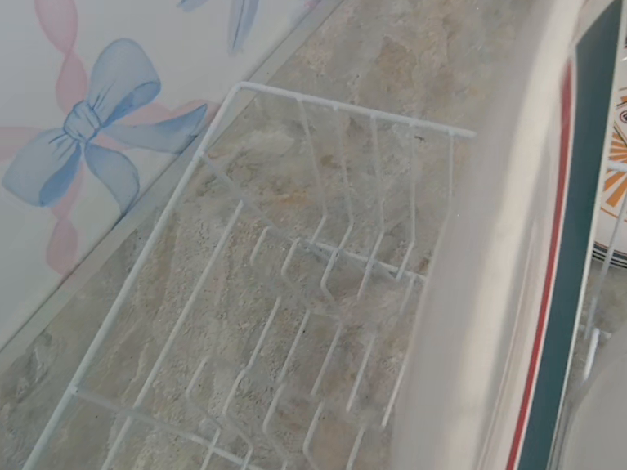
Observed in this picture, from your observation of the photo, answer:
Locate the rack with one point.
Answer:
[337,107]

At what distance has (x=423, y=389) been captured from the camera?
0.260ft

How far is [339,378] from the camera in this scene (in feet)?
1.278

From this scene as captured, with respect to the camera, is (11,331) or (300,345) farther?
(11,331)

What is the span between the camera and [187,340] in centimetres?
43.7

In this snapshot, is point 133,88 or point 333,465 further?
point 133,88

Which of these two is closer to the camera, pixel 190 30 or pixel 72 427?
pixel 72 427

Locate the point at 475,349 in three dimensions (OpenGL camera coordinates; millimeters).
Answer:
(22, -15, -73)

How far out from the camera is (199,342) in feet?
1.422

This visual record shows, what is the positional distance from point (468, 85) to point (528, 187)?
411mm

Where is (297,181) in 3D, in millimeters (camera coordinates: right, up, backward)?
(-10, 42, -467)

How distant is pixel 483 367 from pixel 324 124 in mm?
424

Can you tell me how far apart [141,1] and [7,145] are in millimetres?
141

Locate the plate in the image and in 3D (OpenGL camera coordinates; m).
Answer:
[507, 252], at (0.028, -0.002, -0.076)

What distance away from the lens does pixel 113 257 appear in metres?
0.488

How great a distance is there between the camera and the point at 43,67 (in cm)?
41.6

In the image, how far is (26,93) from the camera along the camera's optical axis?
416mm

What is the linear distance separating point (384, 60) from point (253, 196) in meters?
0.166

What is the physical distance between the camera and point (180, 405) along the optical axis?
16.46 inches
